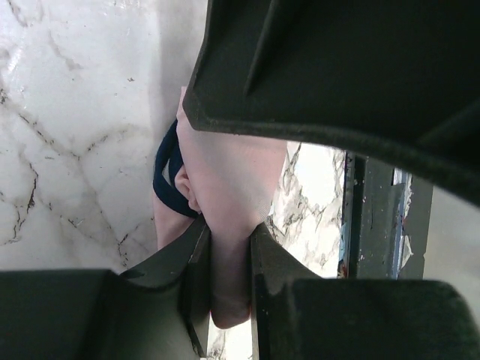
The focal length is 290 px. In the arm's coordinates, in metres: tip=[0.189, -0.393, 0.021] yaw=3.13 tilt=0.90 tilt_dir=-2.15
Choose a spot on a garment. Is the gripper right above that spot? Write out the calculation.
Garment: pixel (227, 176)
Going straight down, the gripper lands at: (218, 215)
Offset right in the image ≈ -0.017 m (measured in the arm's xy plane; from this camera angle, the point appears right of the landing spot)
Offset up in the image ≈ 0.027 m
Image right, in the arm's axes = (cos(yaw), sin(yaw)) = (cos(3.13), sin(3.13)) = (-1.000, 0.012)
Image up, in the arm's axes = (-sin(yaw), cos(yaw)) = (-0.012, -1.000)
Move = offset right × image right + offset up × image up = -0.017 × (-1.000, 0.012) + 0.027 × (-0.012, -1.000) = (0.017, -0.027) m
Target = tip + move = (0.189, -0.393) + (0.017, -0.027) = (0.206, -0.420) m
Length of the move = √(0.017² + (-0.027)²) = 0.032 m
Lined up (within 0.02 m)? 0.032 ≥ 0.02, so no
